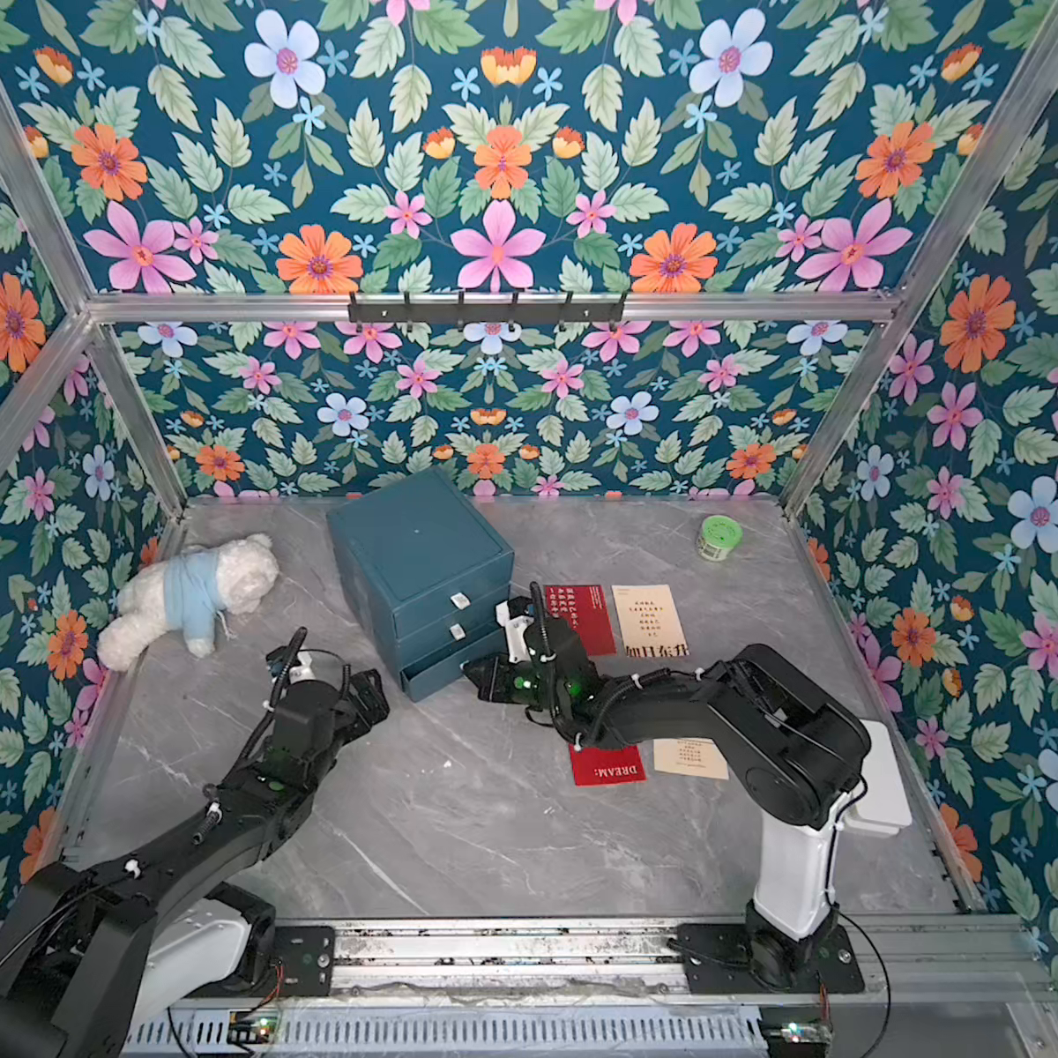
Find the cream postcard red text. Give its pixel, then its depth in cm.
(649, 618), 106.0 cm
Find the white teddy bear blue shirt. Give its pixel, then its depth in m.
(189, 592), 0.993 m
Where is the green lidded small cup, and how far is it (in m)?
(719, 533), 1.114 m
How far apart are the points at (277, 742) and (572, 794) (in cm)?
42.5
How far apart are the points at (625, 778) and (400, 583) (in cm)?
41.4
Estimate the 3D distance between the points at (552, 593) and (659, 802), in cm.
36.3
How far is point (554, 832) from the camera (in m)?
0.84
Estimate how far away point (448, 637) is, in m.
0.92
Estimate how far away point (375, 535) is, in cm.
87.6
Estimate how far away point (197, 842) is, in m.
0.53
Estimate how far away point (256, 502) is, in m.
1.25
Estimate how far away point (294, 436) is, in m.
1.15
